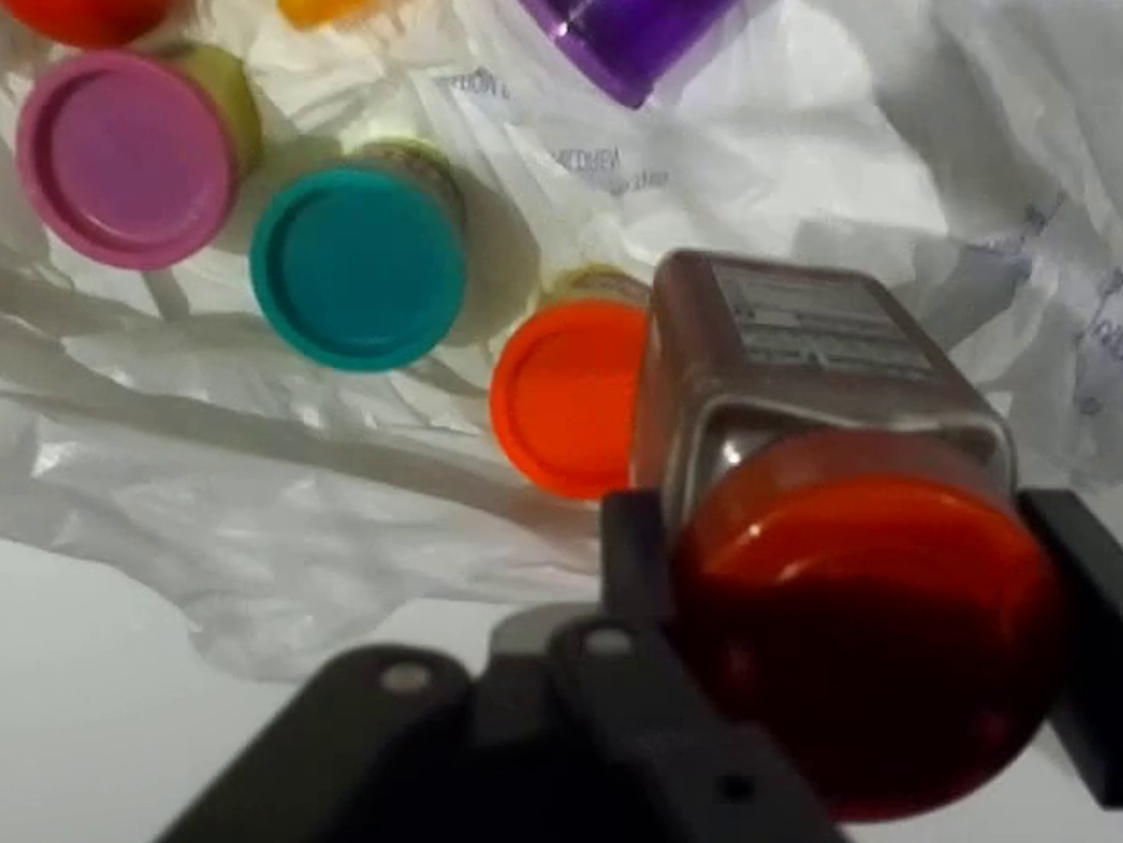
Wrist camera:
how wide would u say the teal-lidded cup seen at (x=355, y=261) is
Use metres. 0.051 m
Which is closer to where the photo was taken from, the teal-lidded cup seen at (x=355, y=261) or the red lid seen at (x=865, y=576)? The red lid
